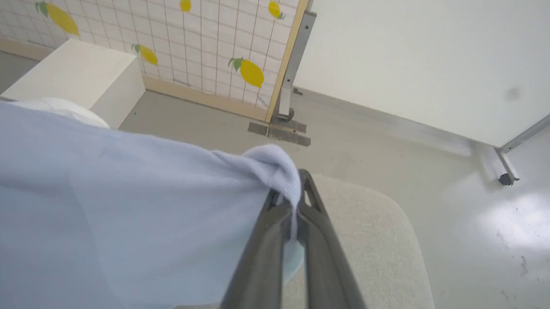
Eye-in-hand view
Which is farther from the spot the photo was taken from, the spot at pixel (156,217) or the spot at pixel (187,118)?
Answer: The farther one is the spot at pixel (187,118).
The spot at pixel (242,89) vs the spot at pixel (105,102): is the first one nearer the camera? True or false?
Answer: False
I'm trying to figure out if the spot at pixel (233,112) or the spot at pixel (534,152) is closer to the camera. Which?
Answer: Should be the spot at pixel (233,112).
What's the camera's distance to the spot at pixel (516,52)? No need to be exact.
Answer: It's about 748 mm away.
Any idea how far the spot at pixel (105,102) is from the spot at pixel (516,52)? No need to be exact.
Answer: Roughly 1350 mm.
